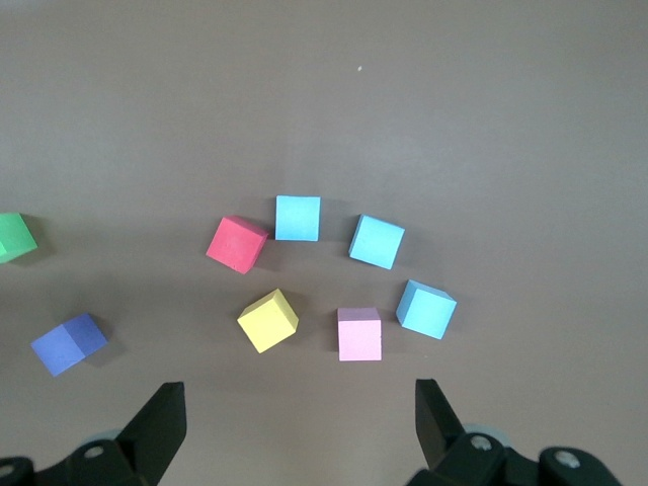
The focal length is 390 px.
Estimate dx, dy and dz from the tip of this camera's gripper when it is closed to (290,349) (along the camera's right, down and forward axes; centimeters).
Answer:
(-4.7, 10.9, 46.4)

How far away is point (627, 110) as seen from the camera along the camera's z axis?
562 millimetres

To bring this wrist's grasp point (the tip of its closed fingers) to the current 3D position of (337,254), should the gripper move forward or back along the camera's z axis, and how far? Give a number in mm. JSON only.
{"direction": "forward", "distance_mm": 442}

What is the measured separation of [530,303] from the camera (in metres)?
0.606

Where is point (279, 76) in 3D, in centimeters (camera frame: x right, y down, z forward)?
(-6.8, -24.5, 56.9)

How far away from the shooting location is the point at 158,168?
23.33 inches

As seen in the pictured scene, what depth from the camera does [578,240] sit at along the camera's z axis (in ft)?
1.935

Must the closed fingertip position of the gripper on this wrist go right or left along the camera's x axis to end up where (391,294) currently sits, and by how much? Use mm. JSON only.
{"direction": "right", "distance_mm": 112}

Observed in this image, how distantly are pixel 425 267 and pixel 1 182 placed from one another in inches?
26.29

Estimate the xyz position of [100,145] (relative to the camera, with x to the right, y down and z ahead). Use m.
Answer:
(-0.342, -0.151, 0.589)

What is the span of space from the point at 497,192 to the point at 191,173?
461 mm

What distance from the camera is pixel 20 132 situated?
590mm

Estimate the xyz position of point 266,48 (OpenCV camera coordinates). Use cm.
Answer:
(-8.6, -28.5, 56.4)

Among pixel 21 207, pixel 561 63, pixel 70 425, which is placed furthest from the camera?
pixel 70 425

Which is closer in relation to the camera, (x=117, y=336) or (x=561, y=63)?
(x=561, y=63)

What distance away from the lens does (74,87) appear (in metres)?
0.579

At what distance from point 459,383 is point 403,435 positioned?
5.01 inches

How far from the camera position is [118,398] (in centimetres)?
64.5

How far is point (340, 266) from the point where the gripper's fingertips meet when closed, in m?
0.446

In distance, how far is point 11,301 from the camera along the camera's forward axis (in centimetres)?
62.4

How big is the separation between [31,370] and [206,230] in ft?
1.244

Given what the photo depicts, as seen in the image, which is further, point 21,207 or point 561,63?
point 21,207

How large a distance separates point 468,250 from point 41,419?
75.4 cm

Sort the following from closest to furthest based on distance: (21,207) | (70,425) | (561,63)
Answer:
(561,63) < (21,207) < (70,425)

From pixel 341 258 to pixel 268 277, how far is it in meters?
0.118

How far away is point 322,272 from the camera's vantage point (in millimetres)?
610
